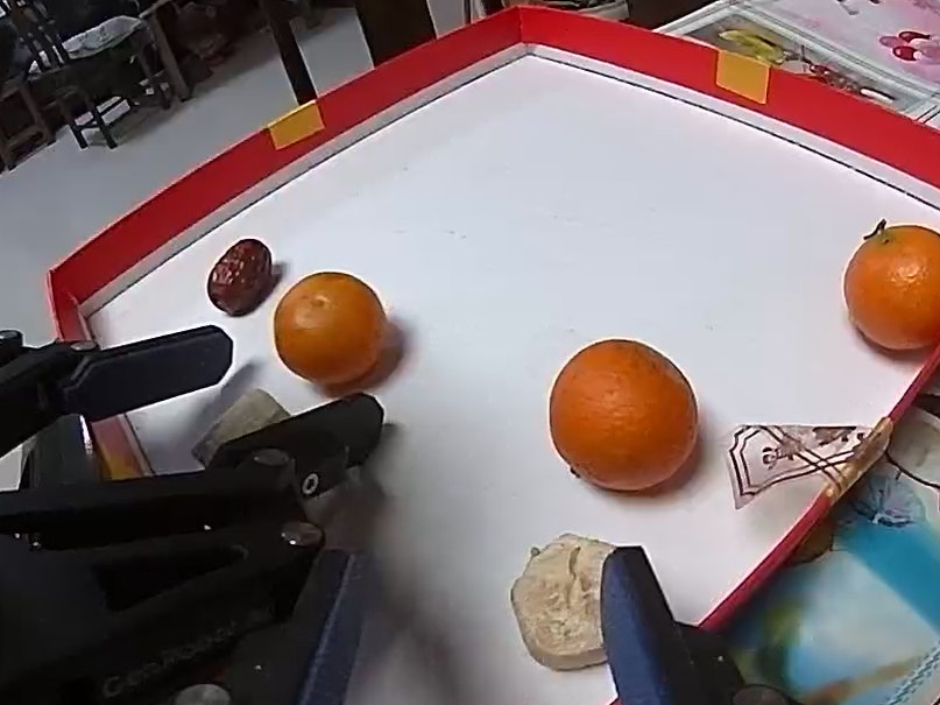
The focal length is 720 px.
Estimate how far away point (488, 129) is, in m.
0.293
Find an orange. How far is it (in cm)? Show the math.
Pixel: (623, 413)
Edges: (623, 339), (623, 491)
Size in pixels = 491 - 339 = 152 px
Physical size ≈ 3.3 cm
Depth = focal length × physical size / size in pixels = 720 × 3.3 / 152 = 15.6 cm
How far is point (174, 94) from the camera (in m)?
3.159
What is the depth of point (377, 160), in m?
0.295
